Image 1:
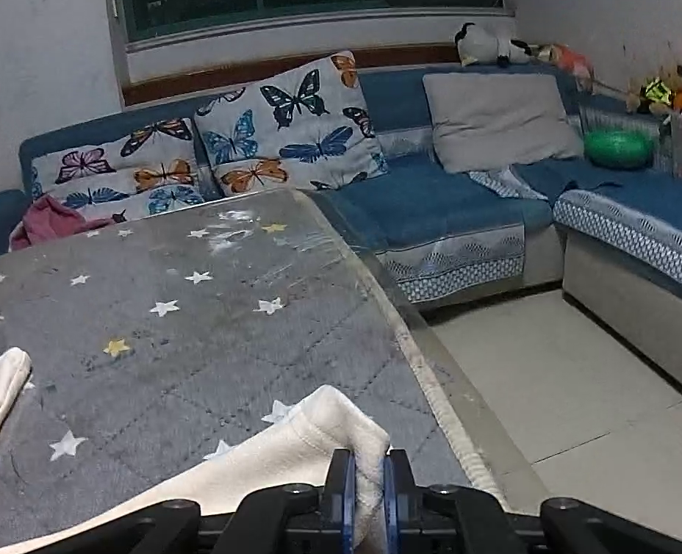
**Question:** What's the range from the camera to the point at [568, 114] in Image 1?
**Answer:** 209 centimetres.

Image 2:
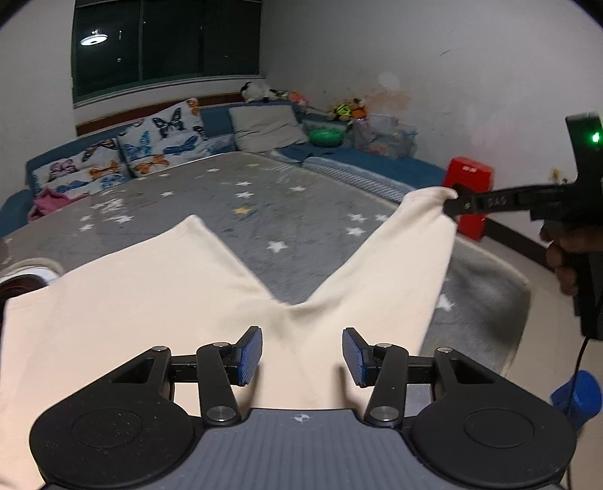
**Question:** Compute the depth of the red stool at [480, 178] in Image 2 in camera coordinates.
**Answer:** 134 centimetres.

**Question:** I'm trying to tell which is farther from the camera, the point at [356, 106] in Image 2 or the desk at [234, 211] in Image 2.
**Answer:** The point at [356, 106] in Image 2.

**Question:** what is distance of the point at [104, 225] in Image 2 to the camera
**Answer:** 34 centimetres.

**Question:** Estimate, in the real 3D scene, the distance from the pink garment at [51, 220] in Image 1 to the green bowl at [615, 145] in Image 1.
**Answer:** 188 centimetres.

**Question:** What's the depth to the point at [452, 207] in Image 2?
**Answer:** 24 centimetres.

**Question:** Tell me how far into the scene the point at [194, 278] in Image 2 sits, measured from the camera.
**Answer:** 24 centimetres.

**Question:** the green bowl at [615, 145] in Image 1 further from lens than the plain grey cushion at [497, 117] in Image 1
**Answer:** No.

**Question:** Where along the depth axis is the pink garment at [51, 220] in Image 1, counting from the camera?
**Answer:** 150 centimetres.

